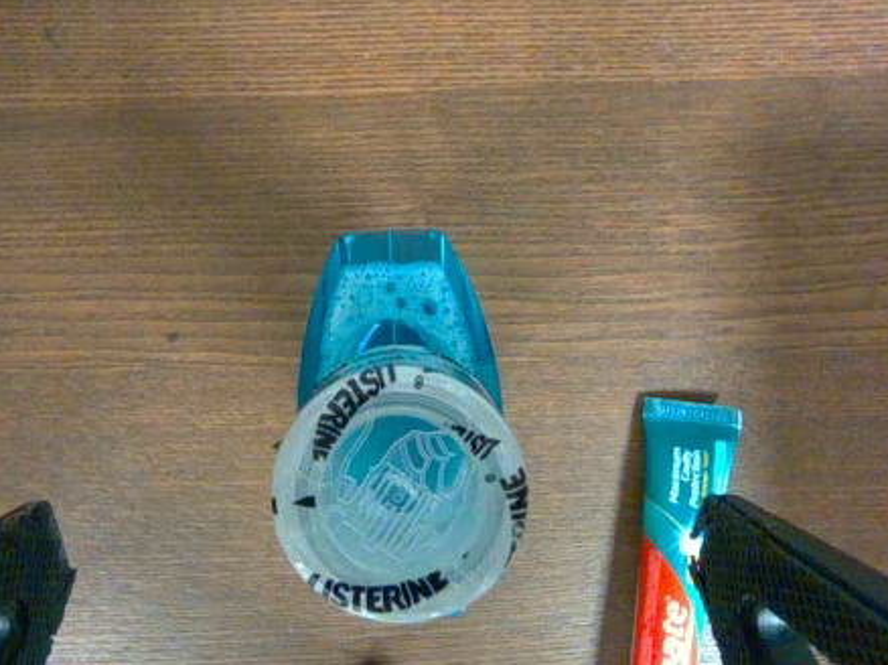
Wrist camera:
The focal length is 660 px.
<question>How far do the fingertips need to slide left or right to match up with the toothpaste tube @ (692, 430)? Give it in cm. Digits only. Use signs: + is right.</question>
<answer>11.2</answer>
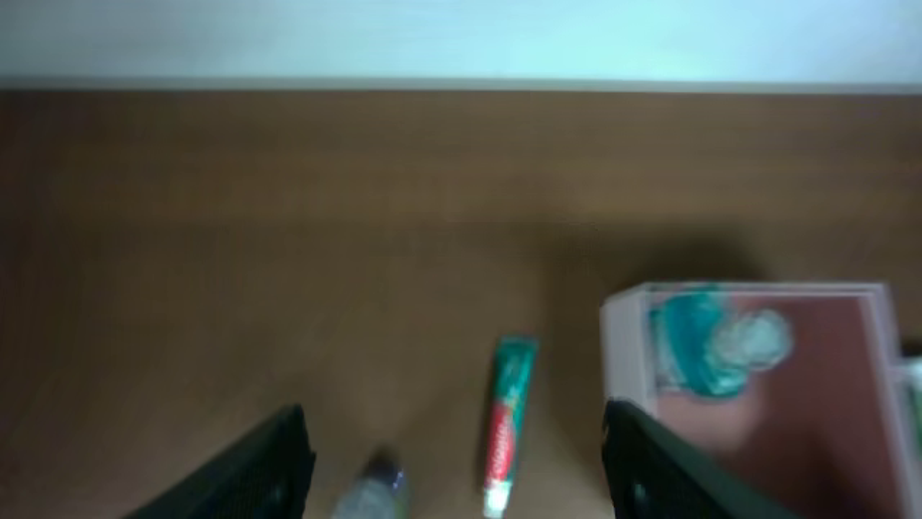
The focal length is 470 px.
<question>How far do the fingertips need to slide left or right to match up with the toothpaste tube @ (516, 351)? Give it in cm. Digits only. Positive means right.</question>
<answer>5.0</answer>
